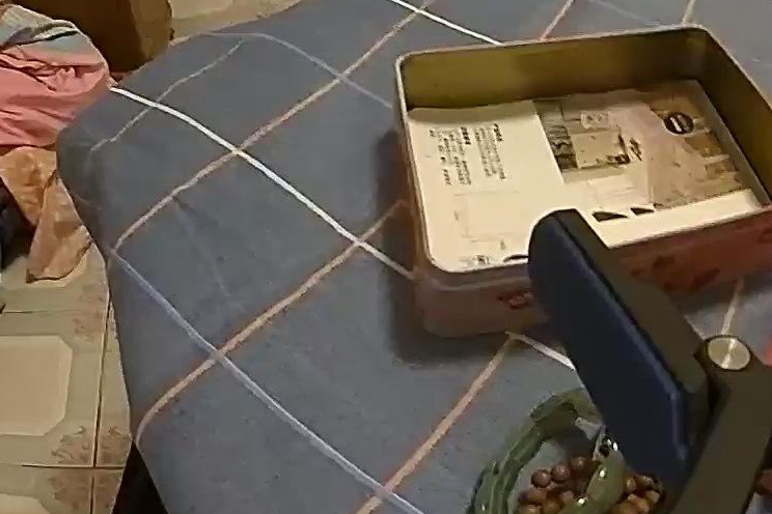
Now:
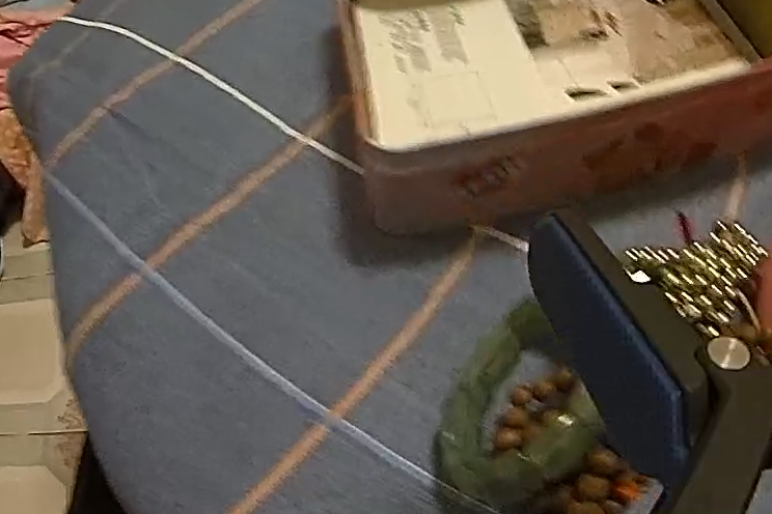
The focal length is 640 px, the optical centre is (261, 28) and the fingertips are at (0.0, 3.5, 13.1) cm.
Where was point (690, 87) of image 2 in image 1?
[701, 223]
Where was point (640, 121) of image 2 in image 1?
[657, 254]
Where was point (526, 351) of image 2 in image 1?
[547, 441]
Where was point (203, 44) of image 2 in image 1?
[263, 139]
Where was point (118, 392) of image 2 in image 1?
[190, 462]
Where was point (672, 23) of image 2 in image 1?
[689, 152]
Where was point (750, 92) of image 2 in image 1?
[752, 229]
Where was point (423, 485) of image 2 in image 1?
out of view
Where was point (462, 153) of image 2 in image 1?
[506, 275]
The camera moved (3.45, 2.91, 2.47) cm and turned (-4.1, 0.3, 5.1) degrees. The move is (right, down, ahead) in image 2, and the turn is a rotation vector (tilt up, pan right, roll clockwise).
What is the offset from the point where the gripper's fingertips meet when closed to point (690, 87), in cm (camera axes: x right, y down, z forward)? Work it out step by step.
Match in image 1: (701, 223)
Lens distortion: too large to triangulate
Estimated depth ≈ 18.4 cm
Right of the camera ≈ 14.8 cm
Down from the camera ≈ 2.0 cm
Offset = (right, down, depth) - fingertips = (14.8, 2.0, 18.4) - (0.0, 3.5, 13.1) = (14.8, -1.5, 5.3) cm
Between the fingers? no
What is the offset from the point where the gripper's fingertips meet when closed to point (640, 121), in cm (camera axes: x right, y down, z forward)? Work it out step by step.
Match in image 1: (657, 254)
Lens distortion: too large to triangulate
Estimated depth ≈ 19.1 cm
Right of the camera ≈ 13.1 cm
Down from the camera ≈ 3.2 cm
Offset = (right, down, depth) - fingertips = (13.1, 3.2, 19.1) - (0.0, 3.5, 13.1) = (13.1, -0.3, 6.0) cm
Between the fingers? no
